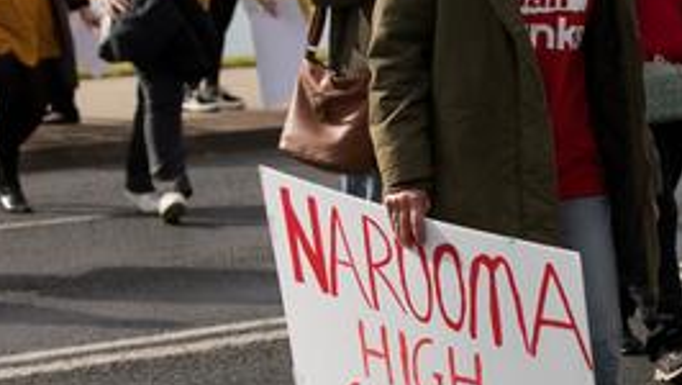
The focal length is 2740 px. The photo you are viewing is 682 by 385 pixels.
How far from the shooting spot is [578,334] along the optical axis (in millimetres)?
5317

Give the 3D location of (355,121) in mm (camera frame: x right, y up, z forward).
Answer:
(31, 155, 6044)

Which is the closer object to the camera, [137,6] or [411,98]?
[411,98]

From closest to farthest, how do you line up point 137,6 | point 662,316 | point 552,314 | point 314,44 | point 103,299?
point 552,314 < point 314,44 < point 662,316 < point 103,299 < point 137,6

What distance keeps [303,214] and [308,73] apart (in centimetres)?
51

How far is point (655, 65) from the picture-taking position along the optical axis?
777 centimetres

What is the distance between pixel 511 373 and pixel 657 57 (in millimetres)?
2547

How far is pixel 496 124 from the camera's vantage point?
217 inches

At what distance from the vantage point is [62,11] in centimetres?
1234

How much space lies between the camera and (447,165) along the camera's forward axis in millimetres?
5551

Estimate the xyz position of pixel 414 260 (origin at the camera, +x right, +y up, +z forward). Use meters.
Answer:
(0.15, -0.14, 5.57)

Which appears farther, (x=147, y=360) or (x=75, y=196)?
(x=75, y=196)

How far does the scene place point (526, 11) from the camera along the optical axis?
18.3 ft

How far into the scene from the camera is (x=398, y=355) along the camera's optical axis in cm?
572

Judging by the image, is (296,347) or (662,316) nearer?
(296,347)

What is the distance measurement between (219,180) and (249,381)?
5.23m

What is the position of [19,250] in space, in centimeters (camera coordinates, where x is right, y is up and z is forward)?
(-130, -23, 1119)

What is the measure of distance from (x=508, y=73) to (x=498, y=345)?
55 centimetres

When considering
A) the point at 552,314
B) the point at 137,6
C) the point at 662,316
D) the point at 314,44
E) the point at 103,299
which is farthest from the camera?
the point at 137,6

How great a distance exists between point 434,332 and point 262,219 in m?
6.44

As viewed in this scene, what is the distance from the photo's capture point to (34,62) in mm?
12298

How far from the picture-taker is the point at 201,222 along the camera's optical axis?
1196 centimetres

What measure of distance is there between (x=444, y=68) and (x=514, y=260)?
43 cm
